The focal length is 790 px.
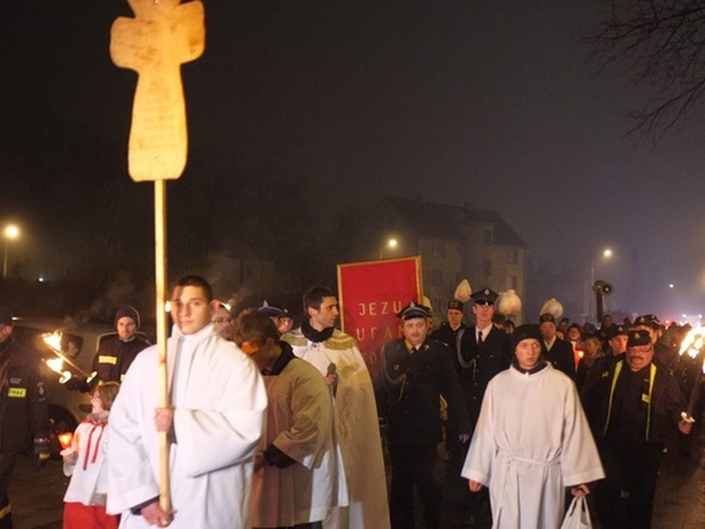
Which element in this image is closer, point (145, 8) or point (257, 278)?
point (145, 8)

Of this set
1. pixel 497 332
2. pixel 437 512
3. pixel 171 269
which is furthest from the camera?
pixel 171 269

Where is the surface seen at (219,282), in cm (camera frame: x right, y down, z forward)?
(-530, 73, 3105)

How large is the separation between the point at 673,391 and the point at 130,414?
4982 millimetres

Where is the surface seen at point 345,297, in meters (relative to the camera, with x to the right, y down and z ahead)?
(-0.08, 0.37, 8.77)

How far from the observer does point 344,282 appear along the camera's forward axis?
8.83 m

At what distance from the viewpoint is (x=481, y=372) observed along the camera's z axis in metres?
8.50

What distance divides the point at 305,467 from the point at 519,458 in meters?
1.44

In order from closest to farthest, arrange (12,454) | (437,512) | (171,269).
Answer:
1. (12,454)
2. (437,512)
3. (171,269)

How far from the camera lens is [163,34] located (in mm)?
3855

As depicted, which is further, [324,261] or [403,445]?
[324,261]

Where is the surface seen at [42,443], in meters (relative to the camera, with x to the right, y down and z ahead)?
(-2.43, 1.40, 5.99)

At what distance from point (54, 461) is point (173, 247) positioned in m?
22.8

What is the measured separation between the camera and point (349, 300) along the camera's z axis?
28.8 ft

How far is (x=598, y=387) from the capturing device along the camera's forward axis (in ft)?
24.9

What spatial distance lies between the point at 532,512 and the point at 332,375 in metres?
1.85

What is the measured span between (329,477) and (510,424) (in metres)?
1.27

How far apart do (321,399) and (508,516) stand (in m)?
1.48

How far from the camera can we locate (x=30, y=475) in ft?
29.6

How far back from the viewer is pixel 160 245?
367 cm

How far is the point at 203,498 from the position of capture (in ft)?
11.5

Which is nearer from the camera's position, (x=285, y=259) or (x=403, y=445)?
(x=403, y=445)

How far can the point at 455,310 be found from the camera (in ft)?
32.5
